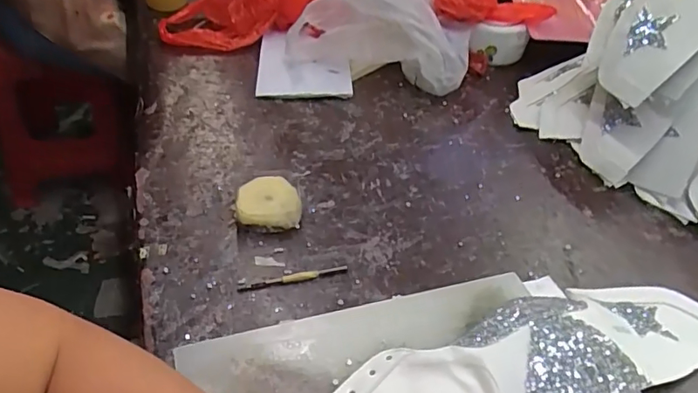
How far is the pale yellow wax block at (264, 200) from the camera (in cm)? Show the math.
Edges: (234, 204), (302, 204)
True span parallel to the image plane ≈ 6.7 cm
Span in pixels = 302 − 234 = 68 px
Focal length ≈ 520 px
Depth = focal length × true span ÷ span in pixels = 520 × 6.7 ÷ 68 = 51.2 cm
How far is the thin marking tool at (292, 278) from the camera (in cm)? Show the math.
Edges: (237, 288), (348, 269)
True span parallel to the image plane ≈ 10.0 cm
Span in pixels = √((348 − 237)² + (288 − 269)²) = 113 px
Depth = focal length × true span ÷ span in pixels = 520 × 10.0 ÷ 113 = 46.0 cm
